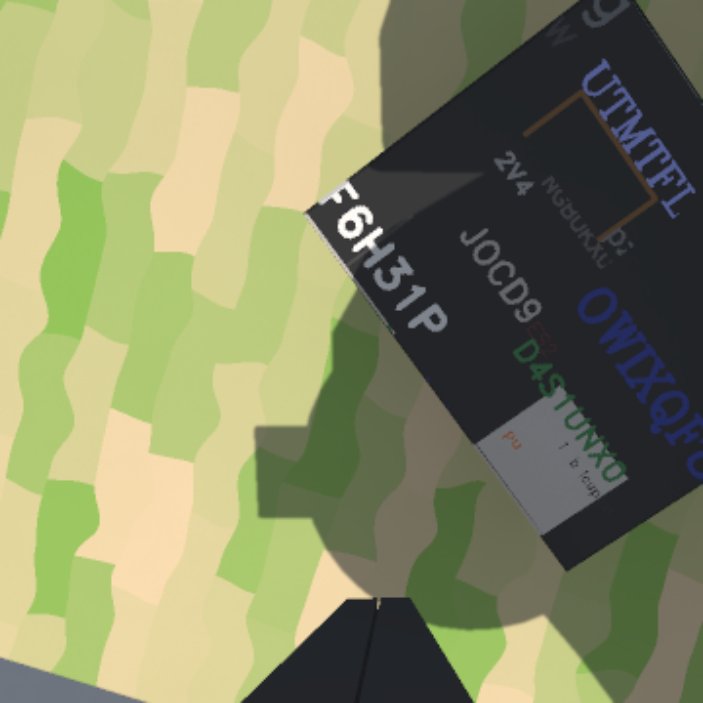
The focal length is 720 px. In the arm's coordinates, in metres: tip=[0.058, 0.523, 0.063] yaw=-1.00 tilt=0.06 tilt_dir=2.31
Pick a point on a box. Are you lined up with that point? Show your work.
Box: at (592, 280)
Where the gripper would land: (398, 555)
Gap right in the picture ≈ 0.038 m
Gap up in the picture ≈ 0.063 m
Picture right, in the arm's axes = (cos(yaw), sin(yaw)) = (cos(-1.00), sin(-1.00)) = (0.540, -0.841)
Picture up, in the arm's axes = (-sin(yaw), cos(yaw)) = (0.841, 0.540)
Move = gap right × picture right + gap up × picture up = 0.038 × (0.540, -0.841) + 0.063 × (0.841, 0.540) = (0.074, 0.002) m
Target = tip + move = (0.058, 0.523) + (0.074, 0.002) = (0.132, 0.525) m
Length of the move = √(0.074² + 0.002²) = 0.074 m
Lined up (within 0.02 m)? 0.074 ≥ 0.02, so no
